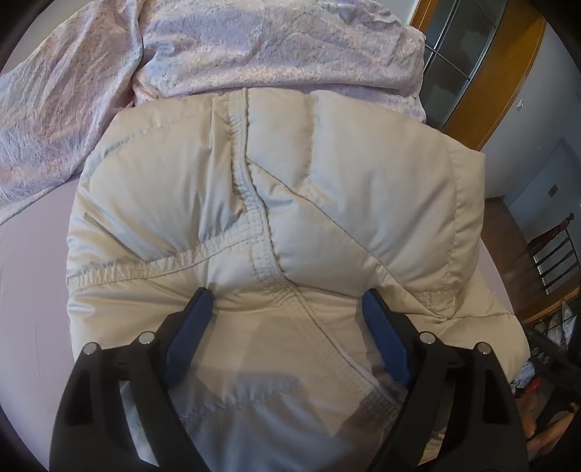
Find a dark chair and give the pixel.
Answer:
(555, 254)

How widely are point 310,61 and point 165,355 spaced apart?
37.0cm

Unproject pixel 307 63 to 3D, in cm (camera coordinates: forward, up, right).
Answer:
(25.9, 26.0, 2.4)

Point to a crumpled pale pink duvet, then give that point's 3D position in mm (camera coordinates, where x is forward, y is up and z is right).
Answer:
[254, 47], at (226, 265, -52)

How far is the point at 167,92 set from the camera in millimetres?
228

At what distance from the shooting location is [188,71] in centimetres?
22.1

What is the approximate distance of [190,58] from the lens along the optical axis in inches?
8.38

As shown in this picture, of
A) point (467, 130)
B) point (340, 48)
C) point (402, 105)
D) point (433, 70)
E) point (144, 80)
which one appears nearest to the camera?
point (144, 80)

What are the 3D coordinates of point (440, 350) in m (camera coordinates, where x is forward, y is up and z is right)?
(0.061, -0.042, 0.055)

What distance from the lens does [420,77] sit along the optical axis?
36.5 cm

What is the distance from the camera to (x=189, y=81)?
229 mm

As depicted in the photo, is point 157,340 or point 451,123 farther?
point 451,123

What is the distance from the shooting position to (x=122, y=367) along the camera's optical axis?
0.168ft

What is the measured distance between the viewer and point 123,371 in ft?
0.17

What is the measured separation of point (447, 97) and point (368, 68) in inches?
43.86

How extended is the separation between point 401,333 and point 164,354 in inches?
3.56

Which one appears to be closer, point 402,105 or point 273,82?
point 273,82

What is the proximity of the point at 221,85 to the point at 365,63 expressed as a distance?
0.25 meters

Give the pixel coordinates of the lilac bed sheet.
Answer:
[32,290]

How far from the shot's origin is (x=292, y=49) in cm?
23.8
